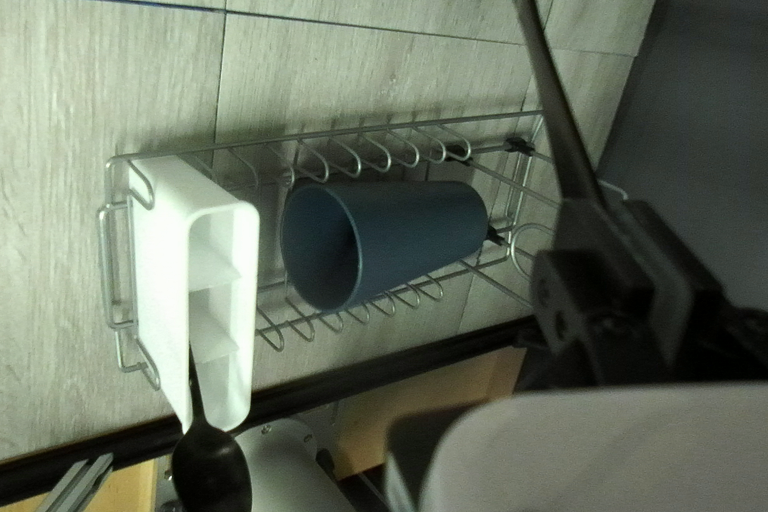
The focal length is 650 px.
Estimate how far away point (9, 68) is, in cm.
34.1
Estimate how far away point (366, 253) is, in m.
0.416
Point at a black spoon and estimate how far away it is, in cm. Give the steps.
Position in the image: (211, 472)
Endpoints: (171, 471), (233, 438)
Size in pixels = √((233 - 171)² + (471 - 438)²) = 70 px
Actual size ≈ 3.7 cm
Depth = focal length · actual size / size in pixels = 650 · 3.7 / 70 = 34.4 cm
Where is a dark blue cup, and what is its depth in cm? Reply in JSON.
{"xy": [378, 239], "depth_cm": 42.3}
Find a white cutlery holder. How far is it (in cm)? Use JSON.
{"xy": [199, 284], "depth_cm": 35.3}
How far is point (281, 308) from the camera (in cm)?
52.3
